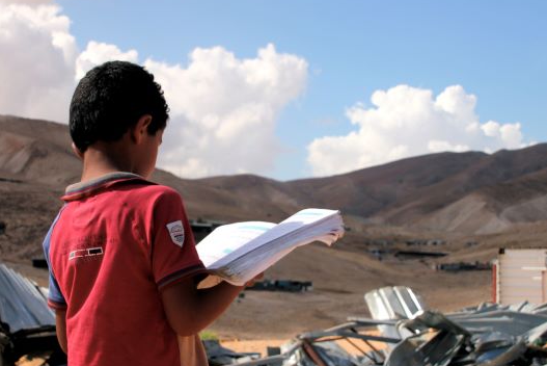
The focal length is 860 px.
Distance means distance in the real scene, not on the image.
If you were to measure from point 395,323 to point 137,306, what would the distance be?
8580mm

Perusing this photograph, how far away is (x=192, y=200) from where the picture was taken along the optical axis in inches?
2583

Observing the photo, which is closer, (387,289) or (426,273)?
(387,289)

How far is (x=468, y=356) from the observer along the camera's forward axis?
9.33 m

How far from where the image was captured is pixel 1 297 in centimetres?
1089

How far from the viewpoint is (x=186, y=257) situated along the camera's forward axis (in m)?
2.03

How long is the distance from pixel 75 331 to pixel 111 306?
0.15 metres

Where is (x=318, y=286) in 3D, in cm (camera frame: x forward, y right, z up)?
(3436, 177, -411)

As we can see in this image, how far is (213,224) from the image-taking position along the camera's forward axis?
36.2m

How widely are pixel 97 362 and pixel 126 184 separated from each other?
1.45 feet

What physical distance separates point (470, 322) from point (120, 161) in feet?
28.9

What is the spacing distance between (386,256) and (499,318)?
1506 inches

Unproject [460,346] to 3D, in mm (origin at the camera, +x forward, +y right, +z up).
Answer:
(9348, 2008, -1760)

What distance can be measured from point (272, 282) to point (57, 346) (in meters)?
21.0

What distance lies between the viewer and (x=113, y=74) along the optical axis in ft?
7.29

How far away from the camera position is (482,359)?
9.26 meters

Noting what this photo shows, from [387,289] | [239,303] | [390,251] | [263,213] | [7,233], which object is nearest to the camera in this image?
[387,289]

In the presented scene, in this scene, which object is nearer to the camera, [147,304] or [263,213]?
[147,304]

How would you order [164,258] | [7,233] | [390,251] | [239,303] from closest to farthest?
[164,258] → [239,303] → [7,233] → [390,251]

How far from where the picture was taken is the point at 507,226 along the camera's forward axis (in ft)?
240

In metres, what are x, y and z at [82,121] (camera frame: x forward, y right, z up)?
(2.25, -0.50, 0.16)

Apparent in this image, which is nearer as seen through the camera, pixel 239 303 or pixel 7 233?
pixel 239 303

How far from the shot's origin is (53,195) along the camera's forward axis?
44.2 meters
